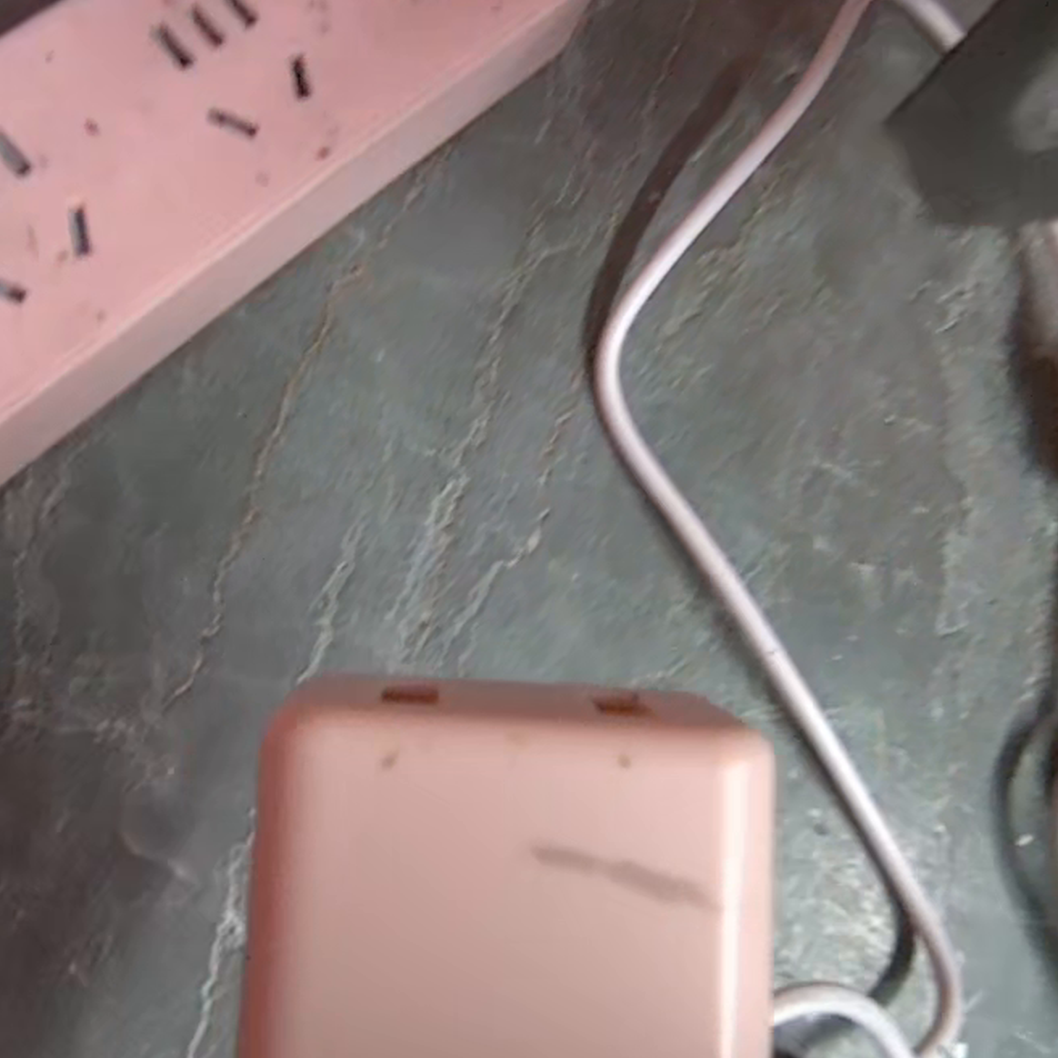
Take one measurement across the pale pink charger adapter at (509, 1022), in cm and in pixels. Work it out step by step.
Physical span ≈ 3.8 cm
Opposite edges: (243, 1011), (770, 1033)
Apparent span = √((770 − 243)² + (1033 − 1011)²) = 527 px
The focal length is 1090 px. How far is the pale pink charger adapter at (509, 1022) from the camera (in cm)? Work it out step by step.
Depth = focal length × physical span / apparent span = 1090 × 3.8 / 527 = 7.9 cm
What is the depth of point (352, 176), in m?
0.178
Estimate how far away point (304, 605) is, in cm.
17.9
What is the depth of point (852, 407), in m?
0.218
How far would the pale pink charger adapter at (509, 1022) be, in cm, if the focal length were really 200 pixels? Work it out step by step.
Depth = focal length × physical span / apparent span = 200 × 3.8 / 527 = 1.4 cm
